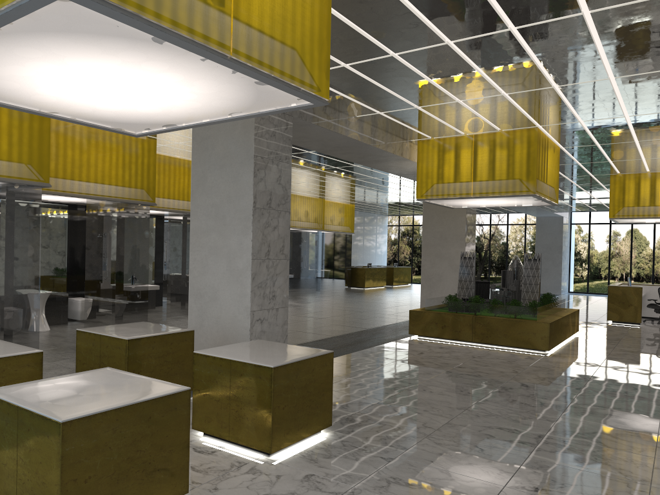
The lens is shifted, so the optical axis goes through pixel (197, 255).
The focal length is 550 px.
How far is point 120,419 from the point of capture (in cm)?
480

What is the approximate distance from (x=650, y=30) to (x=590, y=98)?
12.8ft

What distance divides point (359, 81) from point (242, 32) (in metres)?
6.82

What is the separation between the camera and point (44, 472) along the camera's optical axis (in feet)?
14.7

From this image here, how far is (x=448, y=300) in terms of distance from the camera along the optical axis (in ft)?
57.6

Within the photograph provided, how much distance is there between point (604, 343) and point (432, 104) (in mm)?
10183

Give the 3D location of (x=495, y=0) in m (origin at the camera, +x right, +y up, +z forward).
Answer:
(4.02, 3.41, 7.35)

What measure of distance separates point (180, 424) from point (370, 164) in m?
14.1

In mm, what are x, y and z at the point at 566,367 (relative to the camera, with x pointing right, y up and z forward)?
(8543, -2586, 12720)

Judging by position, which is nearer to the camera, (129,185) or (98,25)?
(98,25)

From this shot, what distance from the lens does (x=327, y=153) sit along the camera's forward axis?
15683mm

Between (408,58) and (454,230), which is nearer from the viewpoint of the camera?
(408,58)

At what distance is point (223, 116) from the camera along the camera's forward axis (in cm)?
666

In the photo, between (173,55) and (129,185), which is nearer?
(173,55)

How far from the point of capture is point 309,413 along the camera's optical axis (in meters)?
7.24

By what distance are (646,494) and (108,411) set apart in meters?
5.90

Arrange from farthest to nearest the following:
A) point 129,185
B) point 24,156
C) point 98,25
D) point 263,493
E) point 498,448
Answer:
point 129,185
point 24,156
point 498,448
point 263,493
point 98,25

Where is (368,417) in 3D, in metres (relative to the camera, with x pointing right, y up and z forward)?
(2.65, -2.49, 8.46)

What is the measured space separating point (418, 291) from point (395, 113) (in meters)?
27.7

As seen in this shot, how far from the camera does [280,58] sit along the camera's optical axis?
17.1ft

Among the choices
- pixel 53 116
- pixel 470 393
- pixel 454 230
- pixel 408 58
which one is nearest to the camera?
pixel 53 116

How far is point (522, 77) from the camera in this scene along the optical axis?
405 inches

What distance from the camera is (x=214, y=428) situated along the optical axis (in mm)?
7172
